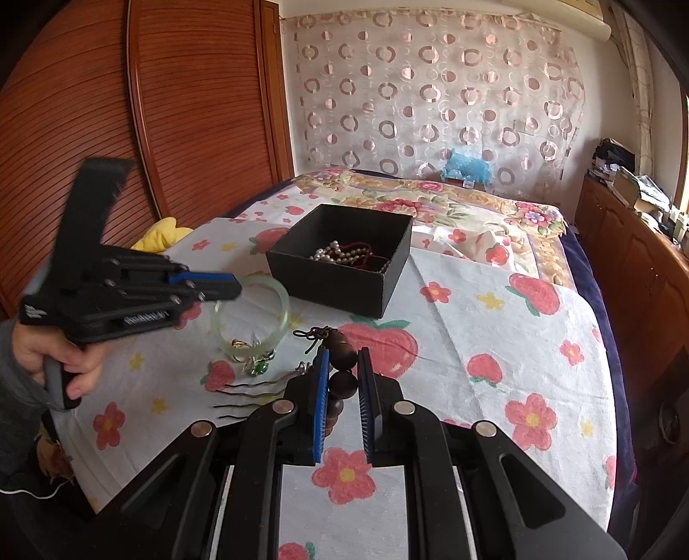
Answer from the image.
> Point (201, 174) — depth in centimetres? Reply in plain English.
Roughly 88.8 centimetres.
> Point (518, 184) — depth in centimetres? Reply in plain English.
Roughly 155.0 centimetres.
> Point (406, 101) — depth in centimetres? Reply in plain English.
Roughly 155.0 centimetres.
> Point (297, 124) — depth in centimetres? Reply in plain English.
Roughly 197.7 centimetres.
> Point (241, 321) — depth in centimetres? Reply in plain English.
Roughly 26.9 centimetres.
> Point (513, 94) — depth in centimetres? Reply in plain English.
Roughly 116.3 centimetres.
> What's the range from the camera to point (395, 449) in centimetres? Reply in plain English.
Estimated at 6.7 centimetres.
> How far does point (241, 321) sit from point (297, 124) in centimetres? Reply in plain English.
About 228.6 centimetres, straight-line.
